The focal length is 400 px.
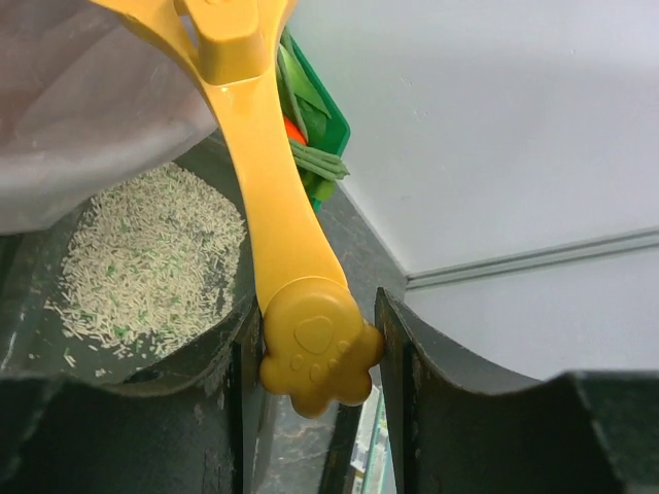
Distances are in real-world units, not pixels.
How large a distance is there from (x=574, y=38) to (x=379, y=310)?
56.2 cm

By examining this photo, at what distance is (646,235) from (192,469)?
2.702ft

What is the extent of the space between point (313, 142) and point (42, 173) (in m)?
0.528

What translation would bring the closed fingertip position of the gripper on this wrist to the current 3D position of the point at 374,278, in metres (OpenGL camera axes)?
(0.090, -0.040, -0.615)

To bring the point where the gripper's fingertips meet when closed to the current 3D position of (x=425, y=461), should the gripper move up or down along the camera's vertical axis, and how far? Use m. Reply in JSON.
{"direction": "down", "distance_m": 0.025}

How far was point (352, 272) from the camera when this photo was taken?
70.9 centimetres

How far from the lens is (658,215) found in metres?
0.660

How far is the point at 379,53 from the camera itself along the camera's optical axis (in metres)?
0.587

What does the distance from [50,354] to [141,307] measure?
0.084 metres

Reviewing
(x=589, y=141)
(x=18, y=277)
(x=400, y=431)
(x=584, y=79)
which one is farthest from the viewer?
(x=589, y=141)

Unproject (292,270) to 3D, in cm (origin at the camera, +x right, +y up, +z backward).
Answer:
(-1.0, -0.7, -12.1)

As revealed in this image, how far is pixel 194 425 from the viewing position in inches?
2.50

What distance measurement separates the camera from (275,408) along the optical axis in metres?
0.499

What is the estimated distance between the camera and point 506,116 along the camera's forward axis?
60.7 centimetres

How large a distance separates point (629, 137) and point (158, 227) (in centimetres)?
65.6

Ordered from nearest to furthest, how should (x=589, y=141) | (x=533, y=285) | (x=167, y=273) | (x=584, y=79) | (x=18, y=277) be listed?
1. (x=18, y=277)
2. (x=167, y=273)
3. (x=584, y=79)
4. (x=589, y=141)
5. (x=533, y=285)

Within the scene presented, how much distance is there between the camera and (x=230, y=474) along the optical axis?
0.286 feet

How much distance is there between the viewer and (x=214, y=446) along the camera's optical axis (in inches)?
2.95

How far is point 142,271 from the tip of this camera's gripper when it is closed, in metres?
0.304

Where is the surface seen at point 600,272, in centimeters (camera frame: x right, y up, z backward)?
(47.0, -4.2, -68.5)

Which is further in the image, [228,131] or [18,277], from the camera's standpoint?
[18,277]

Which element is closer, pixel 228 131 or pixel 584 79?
pixel 228 131

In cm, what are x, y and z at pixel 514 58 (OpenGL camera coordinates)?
(25.6, 26.0, -54.7)

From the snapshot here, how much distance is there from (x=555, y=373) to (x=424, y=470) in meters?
0.645

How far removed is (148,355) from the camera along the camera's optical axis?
0.384m

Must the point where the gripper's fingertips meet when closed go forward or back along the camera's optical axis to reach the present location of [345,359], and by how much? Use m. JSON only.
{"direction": "back", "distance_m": 0.031}

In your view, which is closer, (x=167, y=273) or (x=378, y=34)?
(x=167, y=273)
